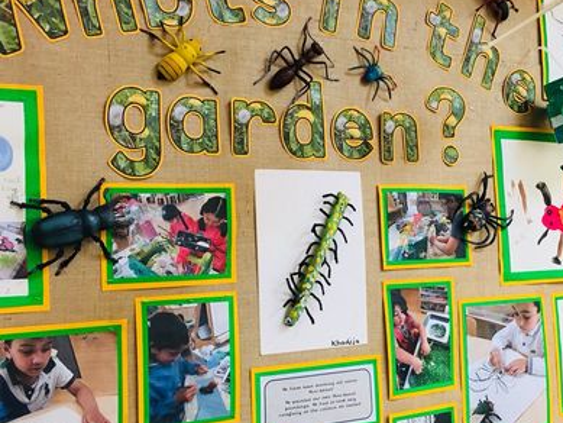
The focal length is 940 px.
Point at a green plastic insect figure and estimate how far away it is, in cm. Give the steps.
Location: (317, 260)
Edge pixels: (290, 325), (343, 194)
Size in the image = √((343 - 290)² + (325 - 194)²) = 141 px
Actual size ≈ 22.4 cm
Distance from the camera = focal length × actual size / size in the image = 940 × 22.4 / 141 = 149.3 cm
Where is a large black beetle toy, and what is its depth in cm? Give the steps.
Location: (73, 226)
Edge pixels: (26, 239), (125, 210)
Size in the image = √((125 - 26)² + (239 - 210)²) = 103 px
Actual size ≈ 14.6 cm
Distance from the camera = focal length × actual size / size in the image = 940 × 14.6 / 103 = 133.2 cm
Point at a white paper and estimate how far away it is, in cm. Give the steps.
Location: (288, 249)
Edge pixels: (300, 171), (317, 348)
Size in the image = √((317 - 300)² + (348 - 171)²) = 178 px
Actual size ≈ 28.4 cm
Distance from the camera = focal length × actual size / size in the image = 940 × 28.4 / 178 = 150.0 cm
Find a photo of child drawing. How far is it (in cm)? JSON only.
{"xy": [504, 365], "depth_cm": 166.7}
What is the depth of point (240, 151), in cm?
146.9
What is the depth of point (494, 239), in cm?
166.6
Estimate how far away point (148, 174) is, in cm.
141.0
